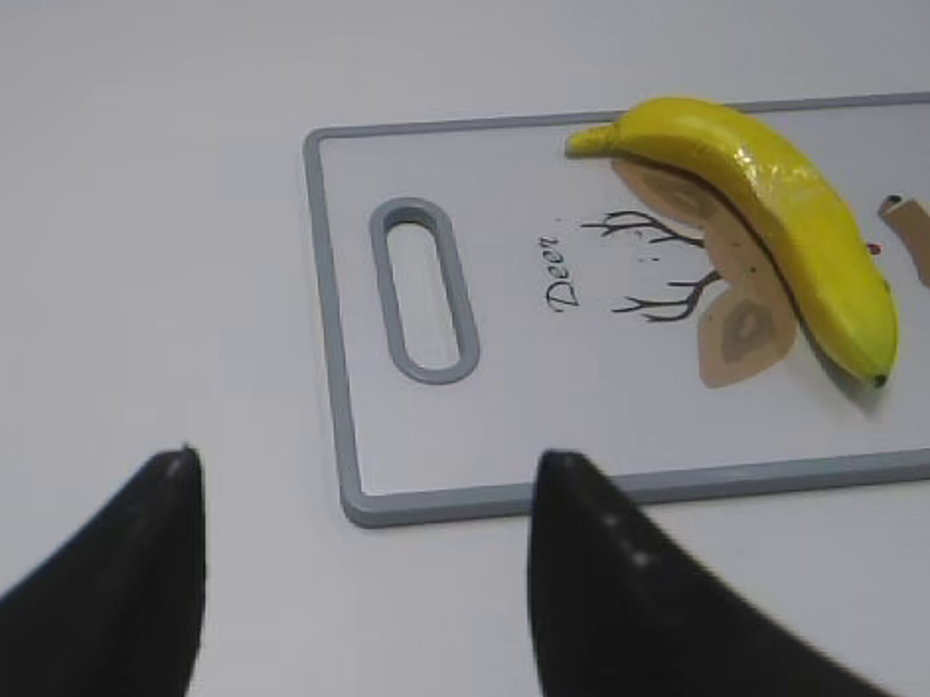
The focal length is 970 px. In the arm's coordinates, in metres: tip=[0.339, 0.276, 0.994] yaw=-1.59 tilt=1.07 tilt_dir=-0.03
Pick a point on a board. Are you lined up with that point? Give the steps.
Board: pixel (366, 417)
Where the gripper would land, going straight down: below the picture
Error right in the picture ≈ 0.008 m
Error up in the picture ≈ 0.164 m
Picture right, in the arm's axes = (cos(yaw), sin(yaw)) = (cos(-1.59), sin(-1.59)) = (-0.019, -1.000)
Picture up, in the arm's axes = (-sin(yaw), cos(yaw)) = (1.000, -0.019)
Move = error right * picture right + error up * picture up = 0.008 * (-0.019, -1.000) + 0.164 * (1.000, -0.019) = (0.164, -0.011) m
Target = tip + move = (0.339, 0.276) + (0.164, -0.011) = (0.503, 0.265) m
Distance to move = sqrt(0.164^2 + (-0.011)^2) = 0.164 m
Lined up (within 0.02 m)? 0.164 >= 0.02, so no
